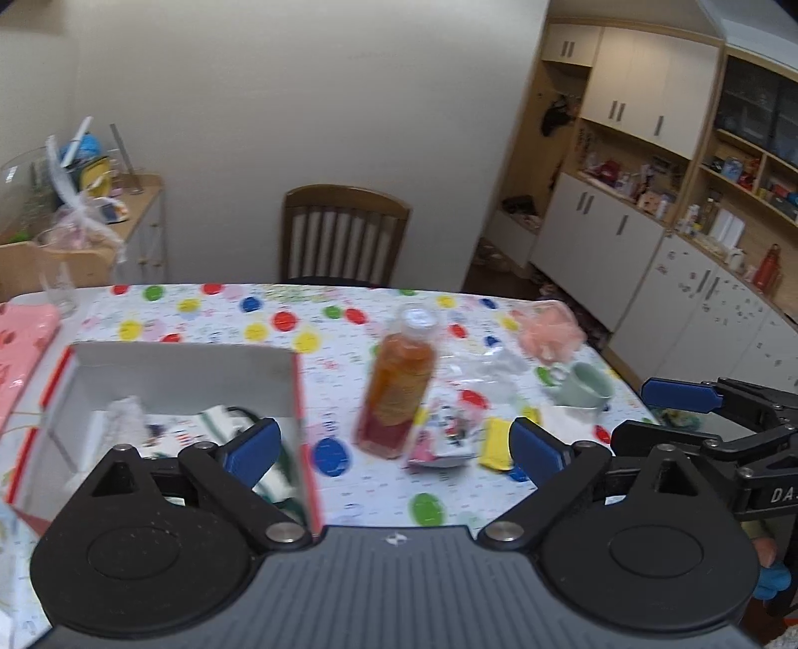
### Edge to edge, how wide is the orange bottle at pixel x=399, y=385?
5.8 cm

